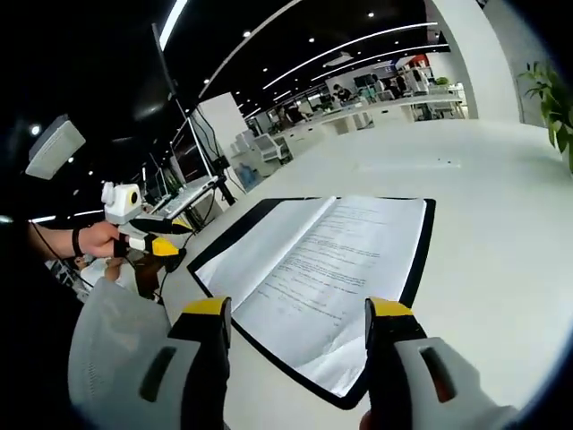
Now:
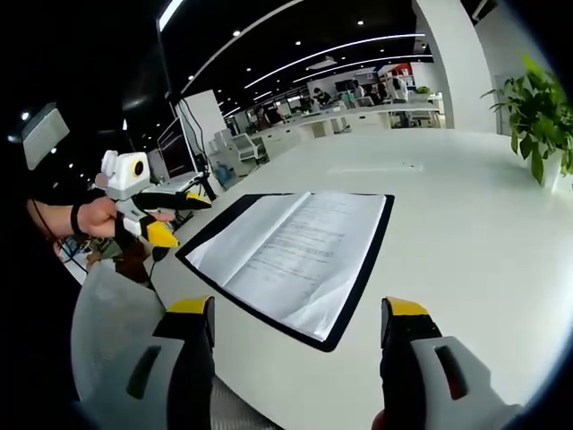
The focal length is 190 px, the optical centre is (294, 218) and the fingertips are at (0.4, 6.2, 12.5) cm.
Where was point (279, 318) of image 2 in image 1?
[294, 365]
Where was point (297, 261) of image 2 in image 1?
[319, 290]
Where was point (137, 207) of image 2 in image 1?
[137, 228]
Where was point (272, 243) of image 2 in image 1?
[289, 263]
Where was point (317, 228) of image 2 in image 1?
[345, 245]
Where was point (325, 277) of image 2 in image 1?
[352, 316]
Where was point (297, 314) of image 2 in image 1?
[315, 364]
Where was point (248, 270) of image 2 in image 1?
[260, 297]
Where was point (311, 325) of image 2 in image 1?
[330, 380]
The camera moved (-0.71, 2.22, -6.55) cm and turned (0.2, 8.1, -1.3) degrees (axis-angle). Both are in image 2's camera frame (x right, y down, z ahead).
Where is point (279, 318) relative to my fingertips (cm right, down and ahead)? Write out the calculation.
Same point in image 1: (294, 365)
Lens distortion: too large to triangulate
Depth by eye ≈ 20.7 cm
Right of the camera ≈ -1.8 cm
Down from the camera ≈ 12.1 cm
Offset = (right, down, depth) - fingertips = (-1.8, 12.1, 20.7) - (0.4, 6.2, 12.5) = (-2.2, 5.9, 8.2) cm
Between the fingers? no
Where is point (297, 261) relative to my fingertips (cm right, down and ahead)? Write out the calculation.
Same point in image 1: (319, 290)
Lens distortion: too large to triangulate
Depth by eye ≈ 28.0 cm
Right of the camera = (x - centre x) * depth / focal length = (297 - 294) * 28.0 / 190 = 0.4 cm
Down from the camera = (y - centre y) * depth / focal length = (261 - 218) * 28.0 / 190 = 6.3 cm
Offset = (right, down, depth) - fingertips = (0.4, 6.3, 28.0) - (0.4, 6.2, 12.5) = (0.0, 0.1, 15.5) cm
Between the fingers? no
